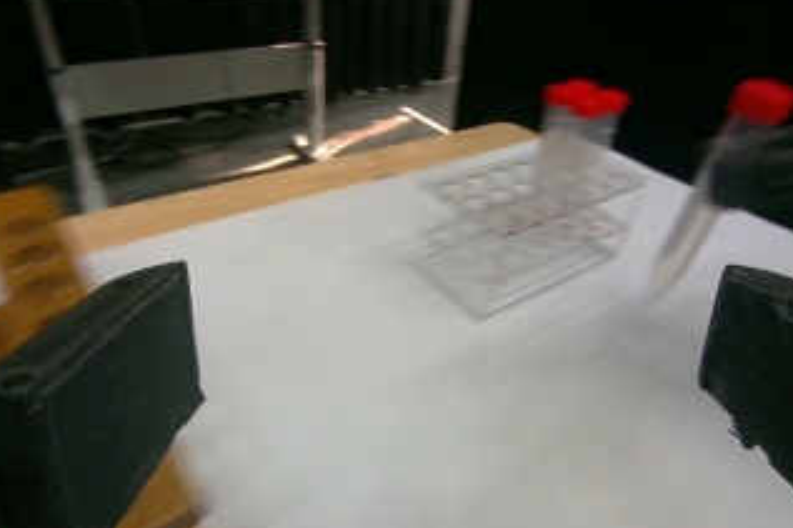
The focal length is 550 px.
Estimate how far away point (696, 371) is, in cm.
34.6
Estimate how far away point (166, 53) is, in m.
1.896
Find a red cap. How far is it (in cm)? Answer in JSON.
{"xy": [764, 98], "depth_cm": 22.3}
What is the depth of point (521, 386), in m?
0.327
